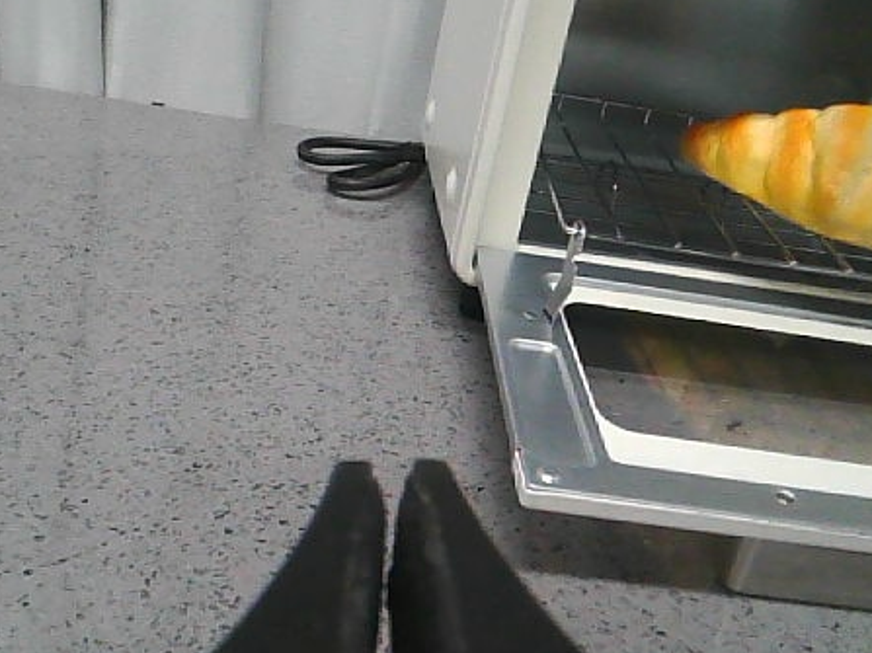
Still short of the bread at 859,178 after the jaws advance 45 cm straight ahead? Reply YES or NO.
NO
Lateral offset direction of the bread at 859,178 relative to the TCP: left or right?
right
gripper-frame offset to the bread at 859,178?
18.8 cm to the right / 3.3 cm down / 27.1 cm forward
